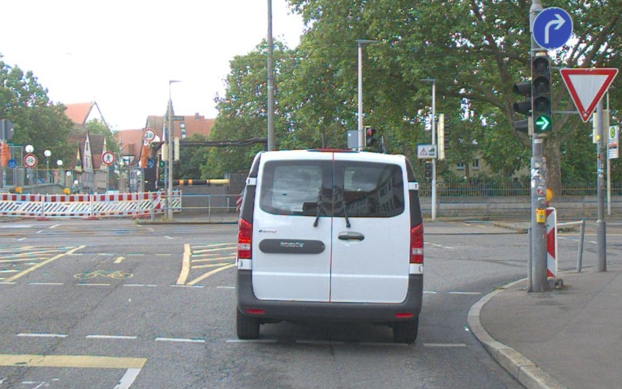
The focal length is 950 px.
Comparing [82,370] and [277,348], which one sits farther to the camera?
[277,348]

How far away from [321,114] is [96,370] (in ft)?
124

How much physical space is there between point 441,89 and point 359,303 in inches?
1494

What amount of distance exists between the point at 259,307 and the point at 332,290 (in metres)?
0.69

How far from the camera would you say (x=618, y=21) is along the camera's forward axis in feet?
137

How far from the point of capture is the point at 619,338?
9470 mm

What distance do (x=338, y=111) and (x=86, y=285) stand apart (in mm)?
30713

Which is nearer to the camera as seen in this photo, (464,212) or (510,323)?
(510,323)

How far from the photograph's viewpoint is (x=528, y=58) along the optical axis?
50868mm

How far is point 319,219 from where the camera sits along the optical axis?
875 cm

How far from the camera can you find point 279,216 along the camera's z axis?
8.77m

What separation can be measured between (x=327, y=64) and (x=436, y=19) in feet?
26.5

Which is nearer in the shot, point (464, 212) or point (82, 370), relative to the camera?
point (82, 370)

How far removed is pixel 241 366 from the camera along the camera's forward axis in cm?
820

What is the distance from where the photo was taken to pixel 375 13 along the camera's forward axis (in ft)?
127

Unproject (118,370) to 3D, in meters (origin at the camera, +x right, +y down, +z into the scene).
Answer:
(-1.61, 1.40, 7.96)

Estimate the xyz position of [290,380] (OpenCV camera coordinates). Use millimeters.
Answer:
(-167, 1447, 7780)

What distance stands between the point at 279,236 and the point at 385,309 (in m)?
1.17

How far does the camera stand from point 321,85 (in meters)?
45.1

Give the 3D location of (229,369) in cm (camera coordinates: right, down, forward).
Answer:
(-70, 142, 810)

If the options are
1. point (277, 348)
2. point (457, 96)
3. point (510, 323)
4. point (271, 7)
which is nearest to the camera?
point (277, 348)

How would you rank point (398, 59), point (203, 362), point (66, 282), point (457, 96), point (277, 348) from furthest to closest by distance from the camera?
point (457, 96) → point (398, 59) → point (66, 282) → point (277, 348) → point (203, 362)

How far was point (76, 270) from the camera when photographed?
16.5 m
